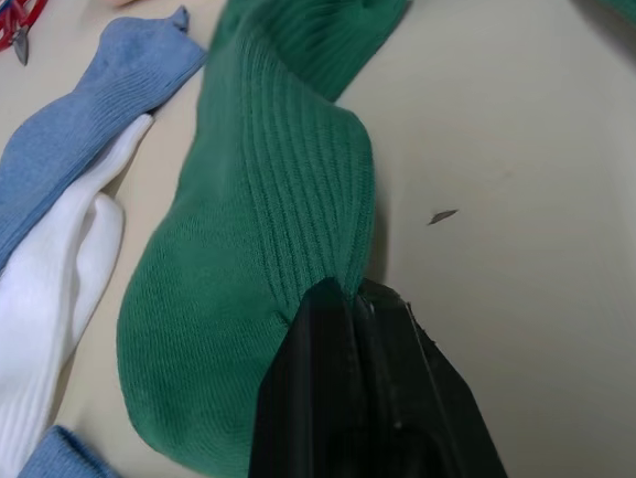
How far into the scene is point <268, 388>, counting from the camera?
0.065 m.
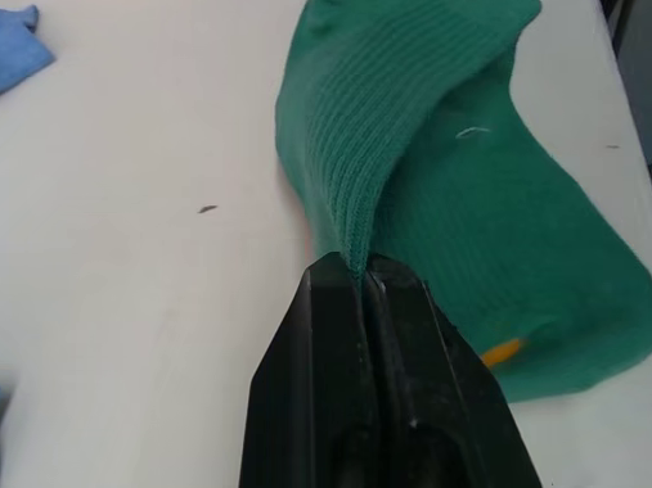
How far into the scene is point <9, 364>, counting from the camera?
0.175 m.
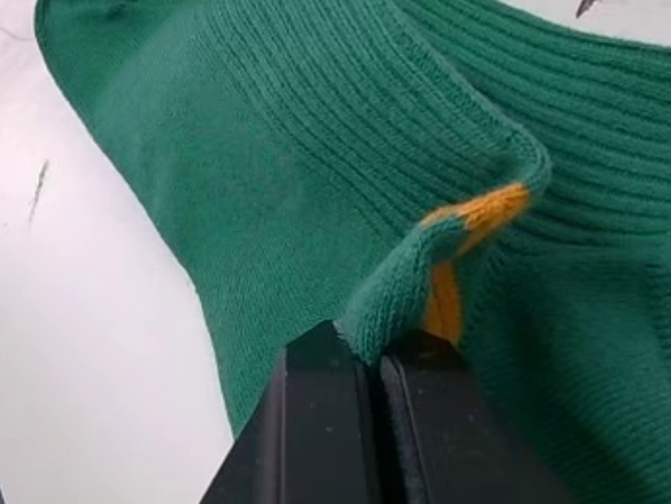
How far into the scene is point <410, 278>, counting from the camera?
0.089 m.
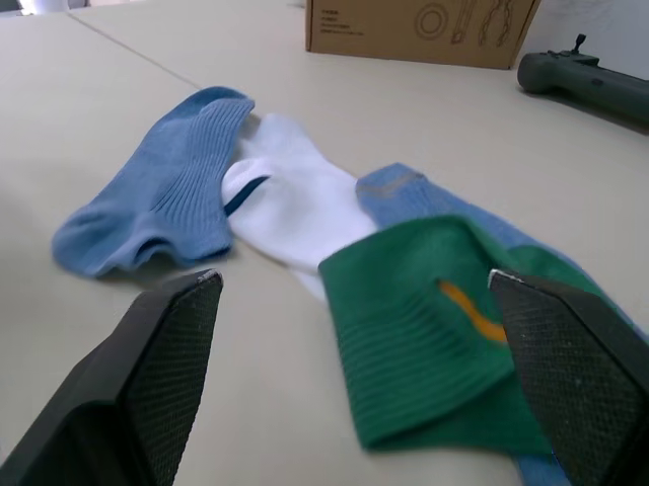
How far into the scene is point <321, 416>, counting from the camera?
0.147 m.
